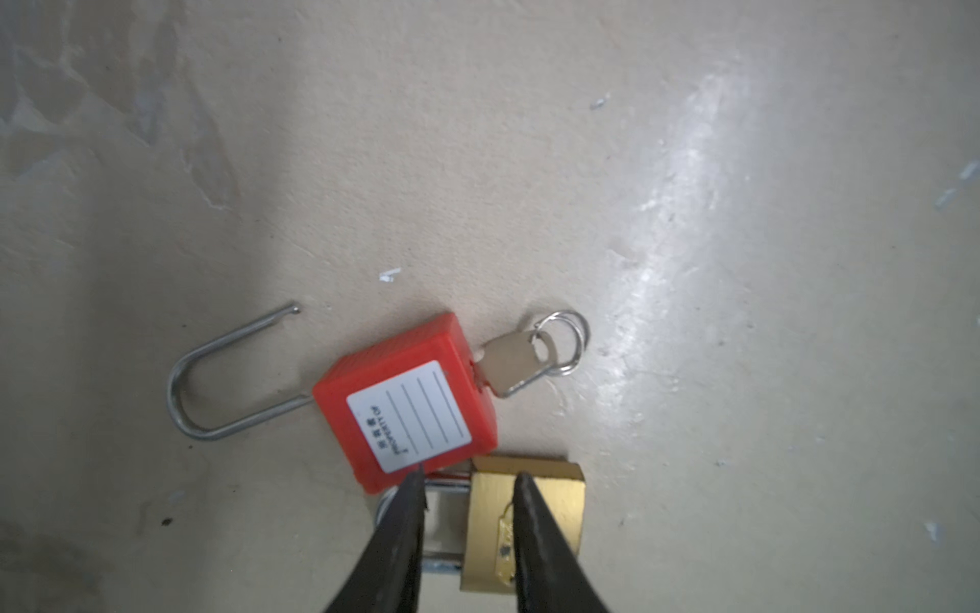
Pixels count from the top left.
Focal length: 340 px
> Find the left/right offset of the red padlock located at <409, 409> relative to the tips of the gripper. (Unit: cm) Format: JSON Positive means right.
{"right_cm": -1.7}
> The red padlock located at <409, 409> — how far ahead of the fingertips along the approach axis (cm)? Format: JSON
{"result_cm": 1.6}
